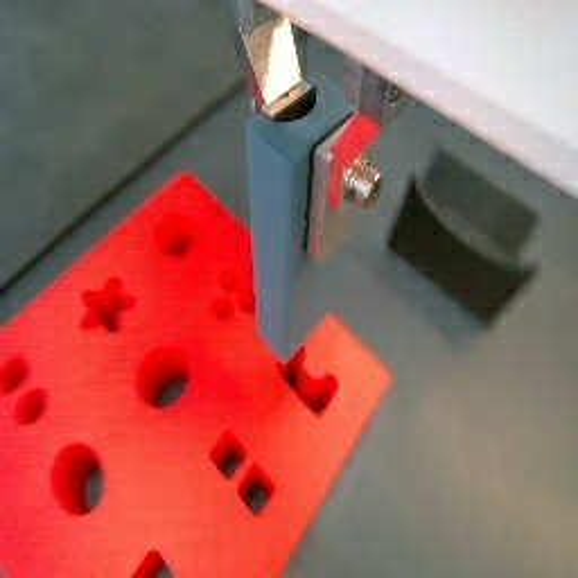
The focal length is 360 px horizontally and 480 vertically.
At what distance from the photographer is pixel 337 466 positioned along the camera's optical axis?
23.2cm

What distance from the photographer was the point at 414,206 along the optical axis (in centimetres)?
32.6

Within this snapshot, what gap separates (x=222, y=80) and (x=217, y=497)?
1.256ft

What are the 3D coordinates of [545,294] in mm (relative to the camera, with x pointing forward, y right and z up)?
(362, 272, -2)

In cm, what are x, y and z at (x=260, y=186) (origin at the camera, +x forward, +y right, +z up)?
(13.7, -0.8, 3.1)

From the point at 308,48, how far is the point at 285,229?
44.7cm

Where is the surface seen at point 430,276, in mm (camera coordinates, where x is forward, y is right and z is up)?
(356, 150, 11)

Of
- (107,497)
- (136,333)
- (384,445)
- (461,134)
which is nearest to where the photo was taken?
(107,497)

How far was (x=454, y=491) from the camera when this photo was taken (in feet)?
0.911

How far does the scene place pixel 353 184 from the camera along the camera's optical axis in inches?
4.64

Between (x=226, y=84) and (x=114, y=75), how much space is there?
5.69 inches

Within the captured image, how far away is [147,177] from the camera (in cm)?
39.0

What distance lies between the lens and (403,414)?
301 millimetres

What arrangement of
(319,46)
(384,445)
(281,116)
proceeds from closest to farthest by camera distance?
(281,116) → (384,445) → (319,46)

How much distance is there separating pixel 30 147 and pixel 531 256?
512mm

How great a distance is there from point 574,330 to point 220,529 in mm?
362

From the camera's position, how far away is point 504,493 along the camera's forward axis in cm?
27.9

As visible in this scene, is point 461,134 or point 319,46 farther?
point 319,46

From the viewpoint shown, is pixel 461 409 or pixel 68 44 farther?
pixel 68 44

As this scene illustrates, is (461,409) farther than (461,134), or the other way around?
(461,134)

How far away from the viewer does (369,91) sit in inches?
3.96

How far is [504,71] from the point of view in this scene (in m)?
0.061

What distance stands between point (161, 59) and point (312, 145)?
13.42 inches
